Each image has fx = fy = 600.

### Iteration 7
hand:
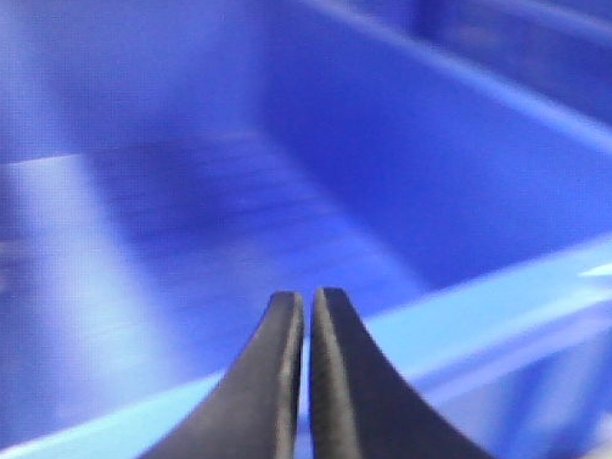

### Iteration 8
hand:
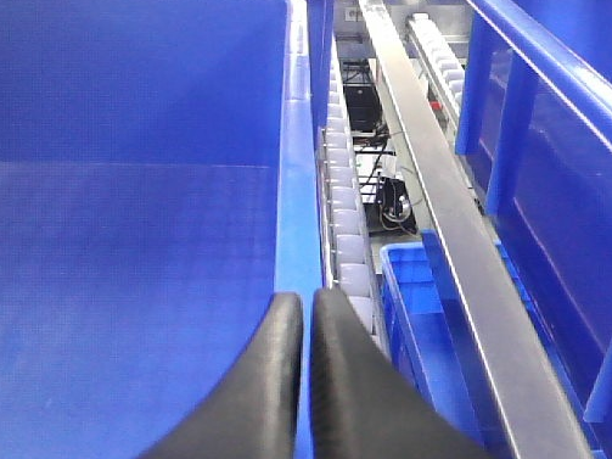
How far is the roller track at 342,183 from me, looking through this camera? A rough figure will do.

~56 cm

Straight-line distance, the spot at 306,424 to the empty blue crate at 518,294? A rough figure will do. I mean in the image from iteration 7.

~11 cm

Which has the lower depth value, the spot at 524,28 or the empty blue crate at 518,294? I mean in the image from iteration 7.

the empty blue crate at 518,294

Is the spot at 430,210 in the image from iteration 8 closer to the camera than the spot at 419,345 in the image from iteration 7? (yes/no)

no

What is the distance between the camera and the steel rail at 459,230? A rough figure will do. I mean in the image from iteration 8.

~44 cm

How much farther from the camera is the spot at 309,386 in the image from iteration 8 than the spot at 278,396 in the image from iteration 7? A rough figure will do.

3 cm

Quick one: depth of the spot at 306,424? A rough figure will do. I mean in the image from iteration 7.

~12 cm

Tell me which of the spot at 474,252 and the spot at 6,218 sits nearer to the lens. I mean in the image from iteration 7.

the spot at 474,252

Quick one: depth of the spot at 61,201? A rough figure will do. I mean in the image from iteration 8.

~51 cm

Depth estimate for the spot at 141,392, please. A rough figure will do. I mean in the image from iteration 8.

~35 cm

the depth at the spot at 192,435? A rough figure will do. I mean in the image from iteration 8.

~7 cm

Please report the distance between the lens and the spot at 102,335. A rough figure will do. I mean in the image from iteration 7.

~38 cm

